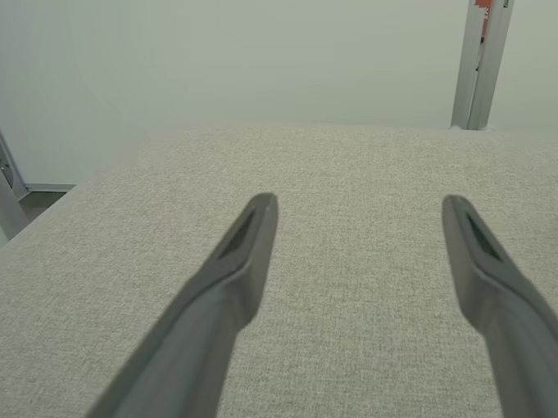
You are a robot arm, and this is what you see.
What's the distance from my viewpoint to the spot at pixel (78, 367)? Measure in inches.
9.5

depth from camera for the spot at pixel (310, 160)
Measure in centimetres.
39.3

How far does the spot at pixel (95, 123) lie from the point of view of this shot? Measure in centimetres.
90.6

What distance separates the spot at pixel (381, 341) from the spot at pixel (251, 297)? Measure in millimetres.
159

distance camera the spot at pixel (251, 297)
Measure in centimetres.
8.7

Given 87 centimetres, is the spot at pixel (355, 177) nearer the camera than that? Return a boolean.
true

